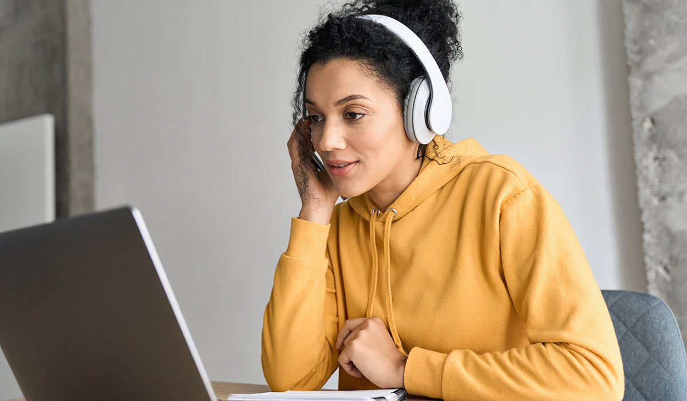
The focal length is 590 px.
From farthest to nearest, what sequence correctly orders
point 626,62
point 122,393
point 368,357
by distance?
point 626,62
point 368,357
point 122,393

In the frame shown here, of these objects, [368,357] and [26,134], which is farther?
[26,134]

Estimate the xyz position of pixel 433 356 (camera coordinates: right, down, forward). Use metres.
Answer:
(0.15, 0.26, 0.97)

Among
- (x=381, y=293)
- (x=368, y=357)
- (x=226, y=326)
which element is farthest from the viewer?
(x=226, y=326)

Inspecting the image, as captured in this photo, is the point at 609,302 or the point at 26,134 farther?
the point at 26,134

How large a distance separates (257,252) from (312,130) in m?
1.32

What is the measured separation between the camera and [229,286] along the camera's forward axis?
2.53 metres

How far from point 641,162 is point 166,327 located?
1.52 m

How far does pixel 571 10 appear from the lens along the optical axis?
1866 mm

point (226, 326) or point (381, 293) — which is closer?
point (381, 293)

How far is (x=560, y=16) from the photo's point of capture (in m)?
1.88

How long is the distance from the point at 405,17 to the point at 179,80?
1.78 metres

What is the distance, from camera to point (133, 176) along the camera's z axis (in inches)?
113

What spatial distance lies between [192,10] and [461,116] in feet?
4.66

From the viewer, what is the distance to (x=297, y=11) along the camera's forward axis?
2.41 m

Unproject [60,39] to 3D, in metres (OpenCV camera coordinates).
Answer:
(-1.44, -0.82, 2.99)

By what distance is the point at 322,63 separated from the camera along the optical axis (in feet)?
3.77

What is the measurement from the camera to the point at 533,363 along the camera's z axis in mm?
911

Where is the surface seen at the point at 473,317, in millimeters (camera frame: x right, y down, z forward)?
(243, 219, 1104)

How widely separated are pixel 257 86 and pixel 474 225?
161 centimetres

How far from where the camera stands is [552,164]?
6.19 feet

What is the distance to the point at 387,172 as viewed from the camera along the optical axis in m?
1.17

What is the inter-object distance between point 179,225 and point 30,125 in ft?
3.12
